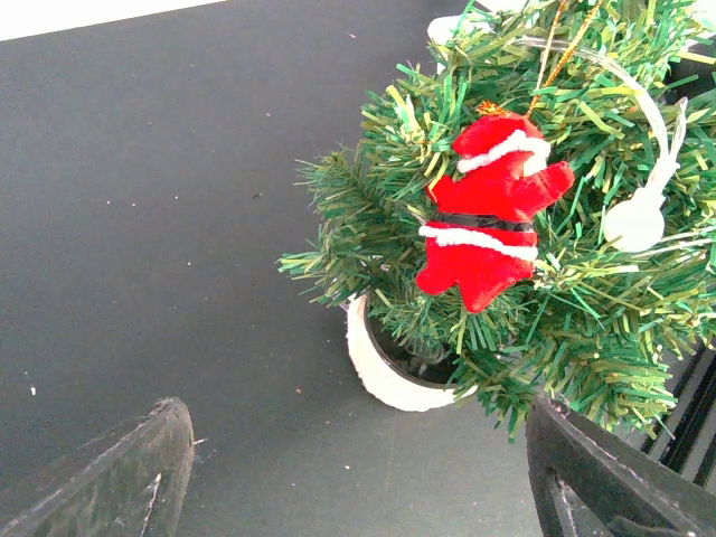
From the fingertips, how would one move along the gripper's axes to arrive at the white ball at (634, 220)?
Move the gripper 0.076 m to the right, 0.031 m up and 0.046 m forward.

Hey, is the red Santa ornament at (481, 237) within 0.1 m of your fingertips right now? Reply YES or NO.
YES

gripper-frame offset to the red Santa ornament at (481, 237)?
The TCP reaches the red Santa ornament at (481, 237) after a tool-frame translation of 0.033 m to the right, 0.026 m up and 0.045 m forward.

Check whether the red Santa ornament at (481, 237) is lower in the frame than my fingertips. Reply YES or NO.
NO.

